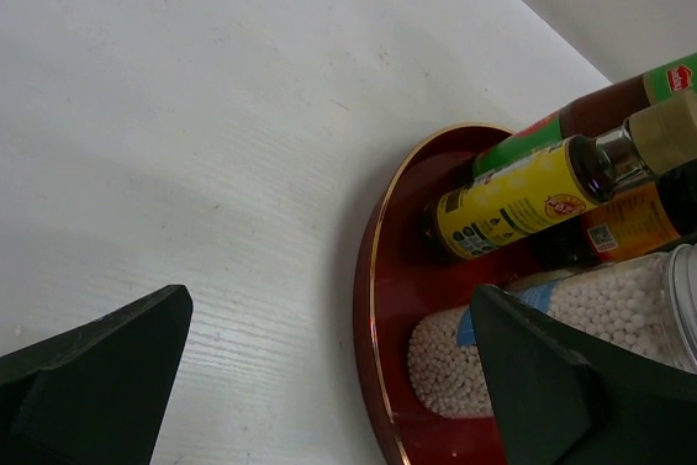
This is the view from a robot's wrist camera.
Please tell me the depth of the beige cap as seen from the camera.
A. 4.6 in
B. 7.7 in
B. 7.7 in
Gripper needs to go left or right to reach the beige cap?
A. left
B. right
B. right
Operator check: the round dark-red tray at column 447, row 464 left or right of TCP?
A. left
B. right
B. right
